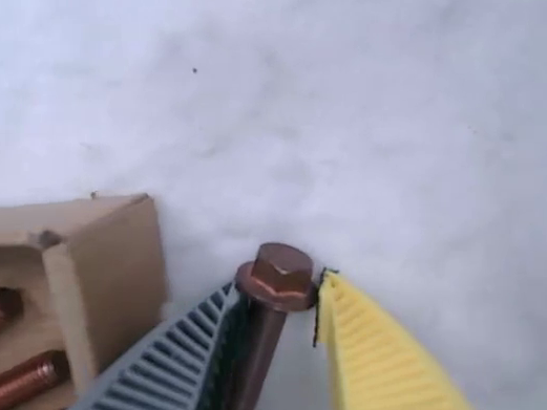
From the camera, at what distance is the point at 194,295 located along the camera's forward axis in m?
0.150

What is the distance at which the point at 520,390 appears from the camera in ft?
0.511

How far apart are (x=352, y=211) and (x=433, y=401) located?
0.197 feet

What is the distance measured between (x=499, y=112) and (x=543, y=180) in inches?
0.91

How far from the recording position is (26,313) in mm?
152

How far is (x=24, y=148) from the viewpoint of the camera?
0.447 feet

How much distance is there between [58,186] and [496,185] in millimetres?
124

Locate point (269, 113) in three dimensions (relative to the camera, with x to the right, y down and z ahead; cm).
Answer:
(-0.1, -2.5, 12.9)

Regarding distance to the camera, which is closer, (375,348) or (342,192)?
(375,348)

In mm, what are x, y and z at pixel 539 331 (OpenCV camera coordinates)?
(83, 40, 147)

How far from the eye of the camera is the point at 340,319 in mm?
109

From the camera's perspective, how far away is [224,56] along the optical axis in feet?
0.407

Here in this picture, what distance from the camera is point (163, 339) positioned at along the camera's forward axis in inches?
3.95

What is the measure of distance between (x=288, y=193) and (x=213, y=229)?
0.083 feet

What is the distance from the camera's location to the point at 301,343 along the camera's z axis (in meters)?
0.151

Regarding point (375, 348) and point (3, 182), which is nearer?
point (375, 348)

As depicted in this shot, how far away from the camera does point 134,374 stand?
0.299 feet

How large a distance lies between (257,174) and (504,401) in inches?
4.46

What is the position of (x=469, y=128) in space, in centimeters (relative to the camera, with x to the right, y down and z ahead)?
(5.2, -2.0, 12.5)

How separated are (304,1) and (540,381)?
5.47 inches
